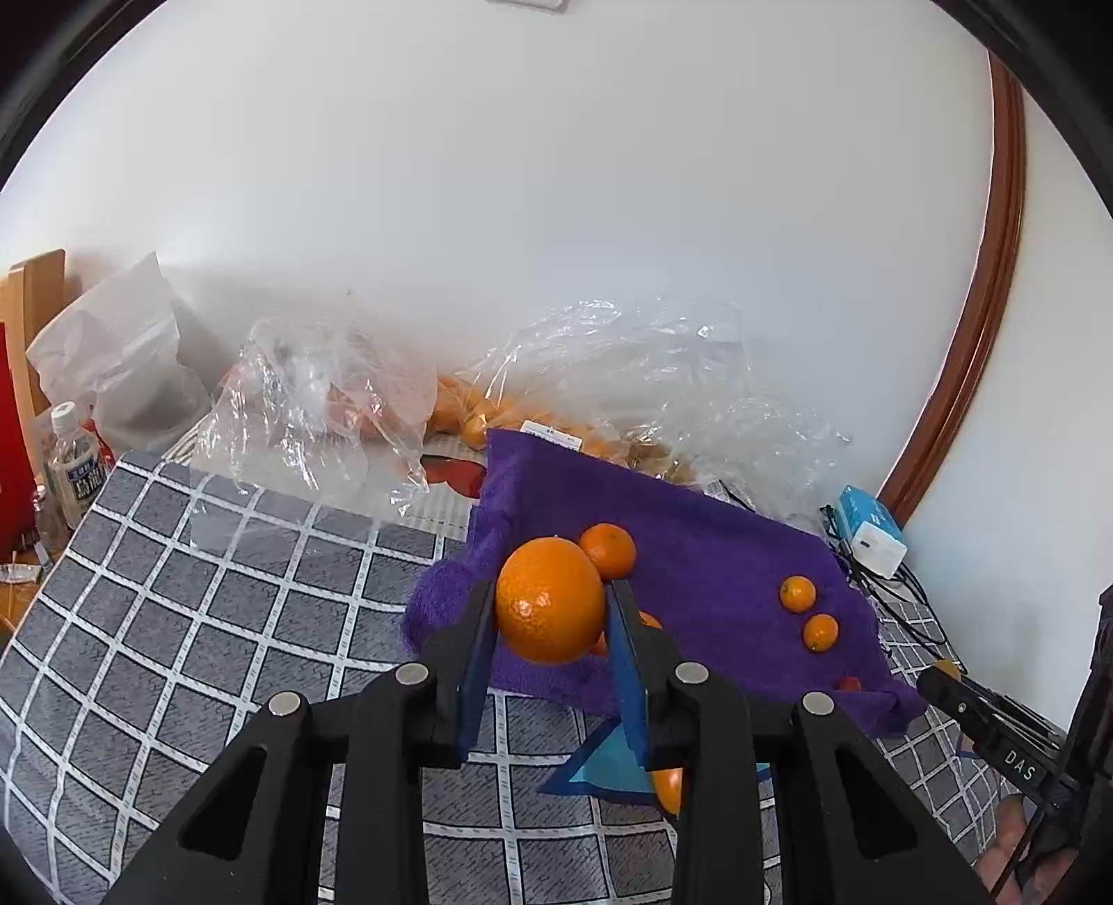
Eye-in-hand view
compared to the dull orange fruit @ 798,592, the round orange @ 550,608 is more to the left in this shot.
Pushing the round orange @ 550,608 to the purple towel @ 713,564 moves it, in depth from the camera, farther
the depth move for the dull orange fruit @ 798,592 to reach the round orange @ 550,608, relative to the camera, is closer
